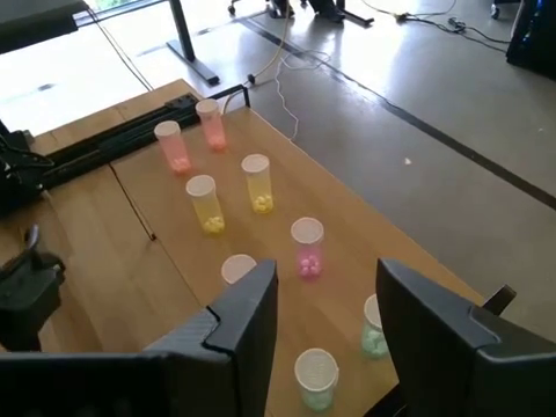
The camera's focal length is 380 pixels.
**In the picture, would the white cap near (316, 368) be moved right or left to get to the pink bottle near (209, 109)?**
Left

**with the pink bottle as reference, is the white cap near (316, 368) up or down in the image**
Down

**Hey, quick question: would the white cap near (316, 368) be narrow enough for the gripper if the fingers open to 0.42 in?**
No

**Is the white cap near (316, 368) positioned nearer to the camera than the pink bottle, or farther away from it? Answer with closer or farther.**
Closer

